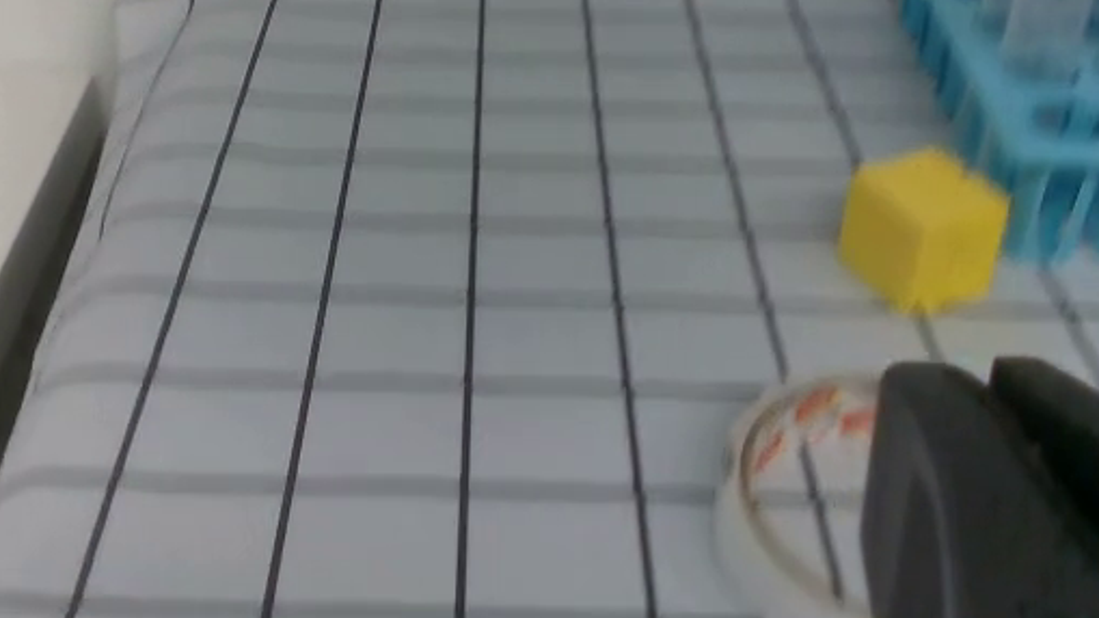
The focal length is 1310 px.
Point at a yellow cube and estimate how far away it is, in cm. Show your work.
Pixel: (925, 223)
Endpoints: (900, 310), (941, 151)
Span in pixels = √((941 − 900)² + (310 − 151)²) = 164 px
True span ≈ 5.6 cm
Depth = focal length × true span / span in pixels = 1310 × 5.6 / 164 = 44.7 cm
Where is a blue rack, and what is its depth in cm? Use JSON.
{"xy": [1072, 148], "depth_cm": 42.3}
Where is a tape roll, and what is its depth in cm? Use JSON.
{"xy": [828, 411], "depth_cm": 37.9}
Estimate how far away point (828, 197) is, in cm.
48.8
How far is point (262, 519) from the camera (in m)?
0.36
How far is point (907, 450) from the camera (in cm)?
10.1
